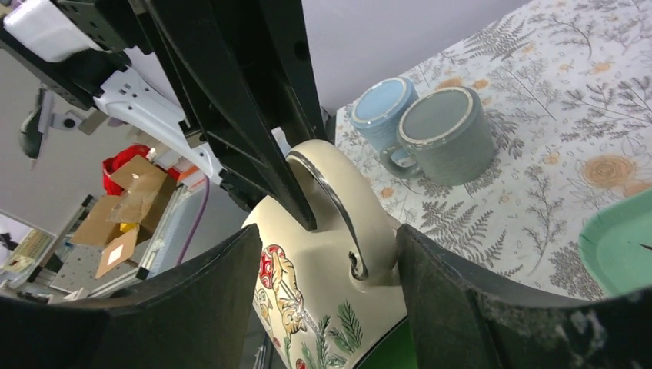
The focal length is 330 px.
If the gripper always grabs whichever remaining object is closest to the camera, would it grab the handle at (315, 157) earlier than the mug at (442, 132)?
yes
Sweeping a vertical line from the image's left edge toward its right, would it reach the handle before the mug?
yes
Which side of the frame, right or left, would you cut away to lose the handle while keeping the mug?
left
Under the rule 'ignore the handle unless it is the farther of it and the mug from the lens', is the handle ignored?
yes
Pulling the green tray at (617, 232) to centre it in the picture: is the leading edge its right or left side?
left
